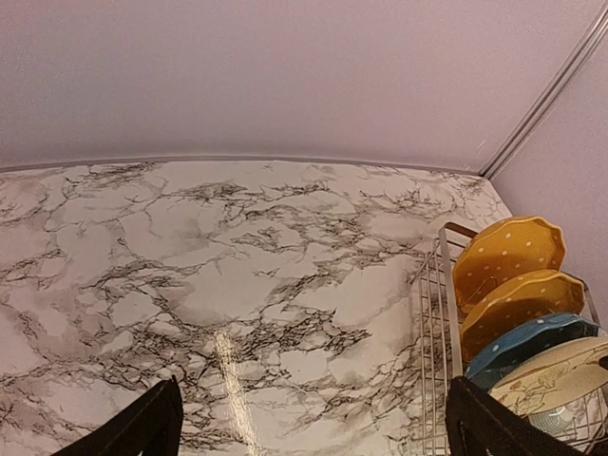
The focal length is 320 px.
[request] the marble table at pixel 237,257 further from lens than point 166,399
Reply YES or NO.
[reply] YES
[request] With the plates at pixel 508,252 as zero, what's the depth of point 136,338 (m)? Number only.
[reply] -0.094
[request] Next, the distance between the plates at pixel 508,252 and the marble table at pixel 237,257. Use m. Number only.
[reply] 0.374
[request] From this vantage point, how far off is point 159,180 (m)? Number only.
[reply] 0.438
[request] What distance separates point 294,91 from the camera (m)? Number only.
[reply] 0.467
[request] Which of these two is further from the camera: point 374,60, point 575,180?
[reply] point 575,180
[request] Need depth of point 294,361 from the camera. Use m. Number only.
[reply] 0.346
